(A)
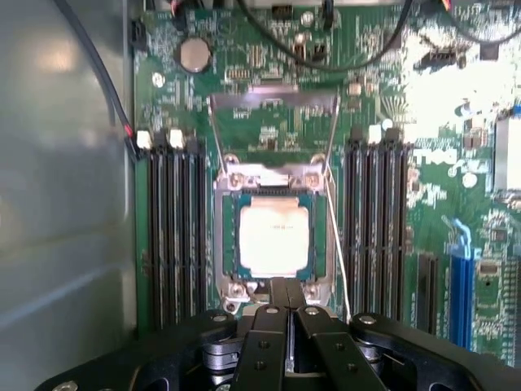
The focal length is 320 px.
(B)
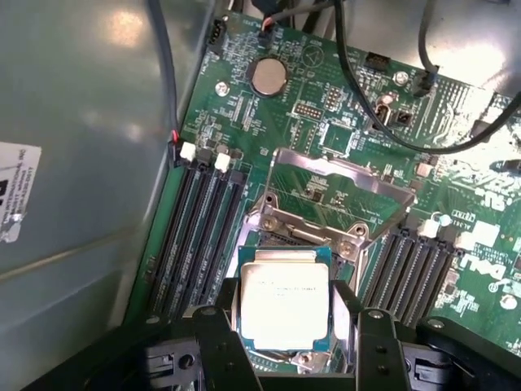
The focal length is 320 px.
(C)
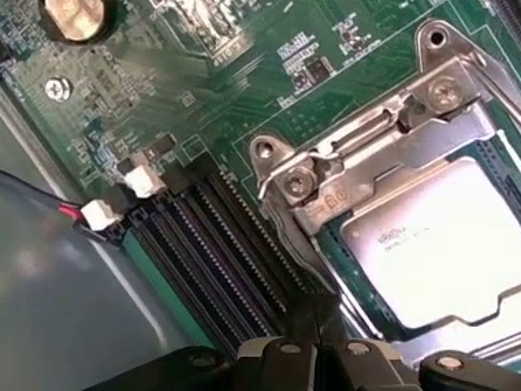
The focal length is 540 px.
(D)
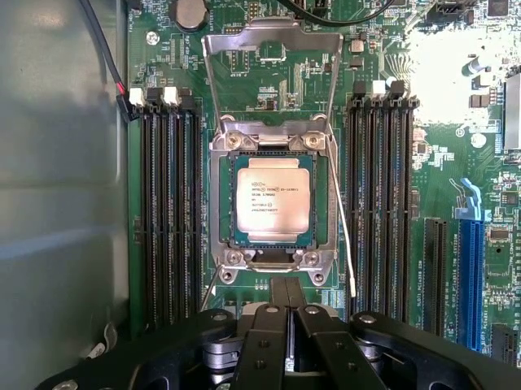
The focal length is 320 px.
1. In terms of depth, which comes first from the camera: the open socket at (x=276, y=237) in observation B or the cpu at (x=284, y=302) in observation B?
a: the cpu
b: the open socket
a
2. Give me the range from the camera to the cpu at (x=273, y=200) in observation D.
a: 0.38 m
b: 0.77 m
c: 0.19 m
c
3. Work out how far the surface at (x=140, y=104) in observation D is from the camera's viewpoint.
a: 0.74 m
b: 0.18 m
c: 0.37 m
b
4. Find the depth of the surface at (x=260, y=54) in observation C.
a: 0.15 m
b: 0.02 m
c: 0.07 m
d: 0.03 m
a
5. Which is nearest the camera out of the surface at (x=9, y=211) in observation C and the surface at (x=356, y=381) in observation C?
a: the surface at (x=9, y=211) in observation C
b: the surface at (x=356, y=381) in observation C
b
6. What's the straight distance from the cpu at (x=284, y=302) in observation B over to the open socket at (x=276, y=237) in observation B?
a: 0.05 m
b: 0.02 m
a
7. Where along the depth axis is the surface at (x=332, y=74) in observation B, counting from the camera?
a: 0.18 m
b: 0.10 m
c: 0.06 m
a
